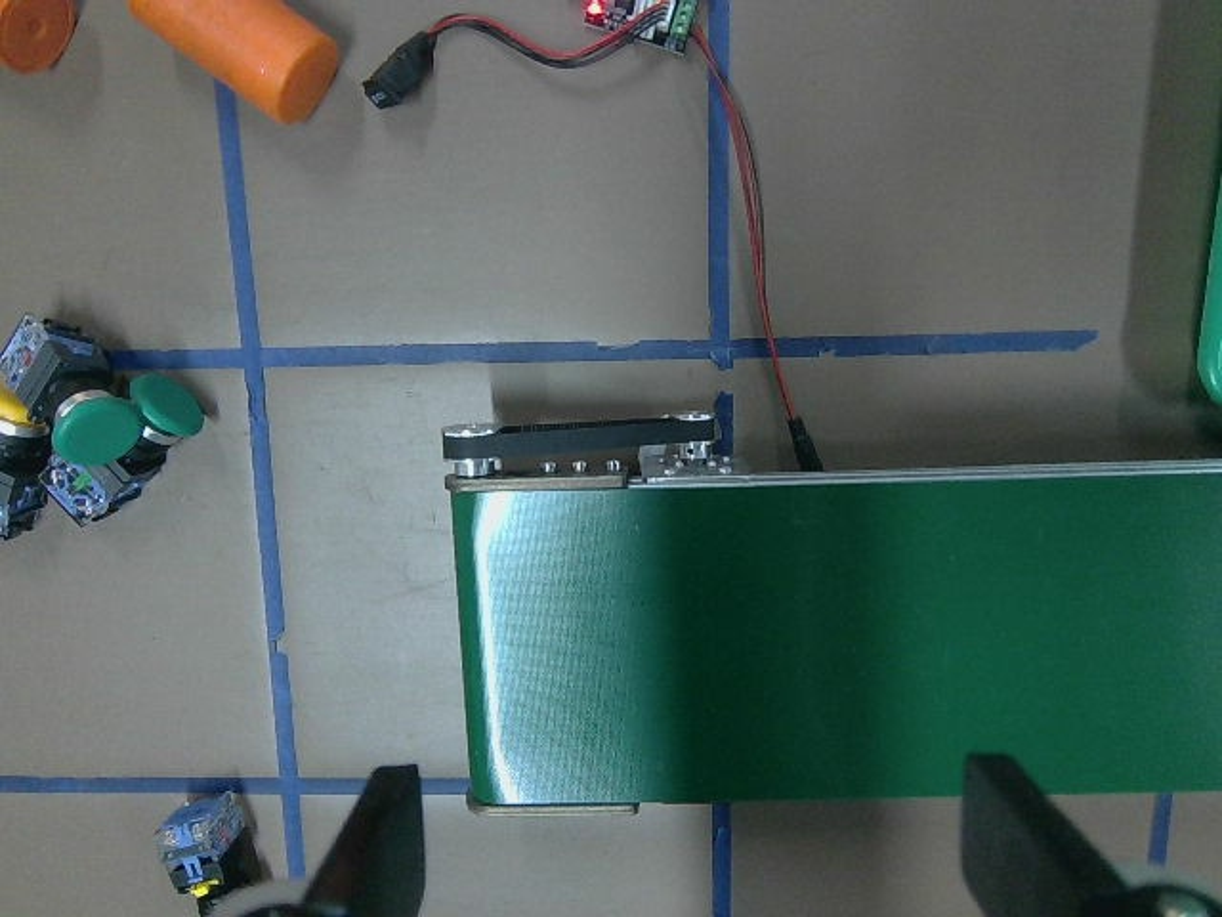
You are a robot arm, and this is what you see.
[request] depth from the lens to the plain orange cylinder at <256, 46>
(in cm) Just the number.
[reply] 38.8
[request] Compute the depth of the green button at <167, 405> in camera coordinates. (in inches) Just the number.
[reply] 17.2
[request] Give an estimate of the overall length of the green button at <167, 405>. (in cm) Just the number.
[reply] 3.8
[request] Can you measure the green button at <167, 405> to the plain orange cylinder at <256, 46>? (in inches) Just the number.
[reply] 6.9
